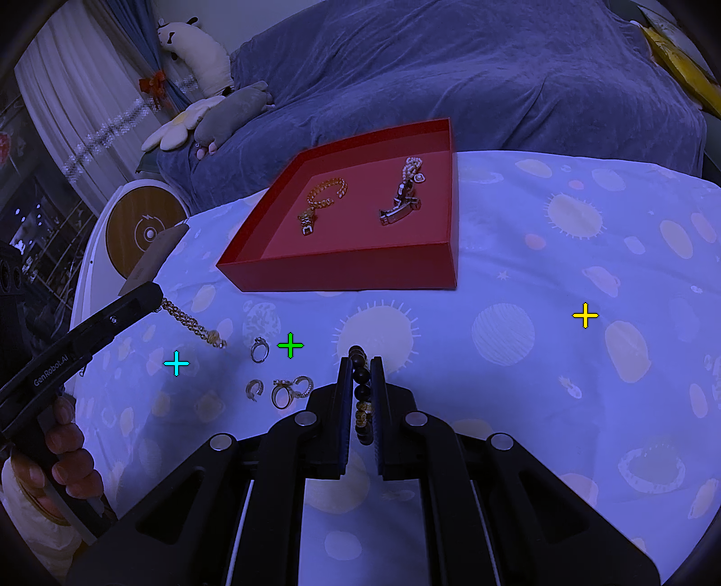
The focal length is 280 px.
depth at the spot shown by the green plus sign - 234 mm
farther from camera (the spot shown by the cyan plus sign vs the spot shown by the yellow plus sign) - the spot shown by the cyan plus sign
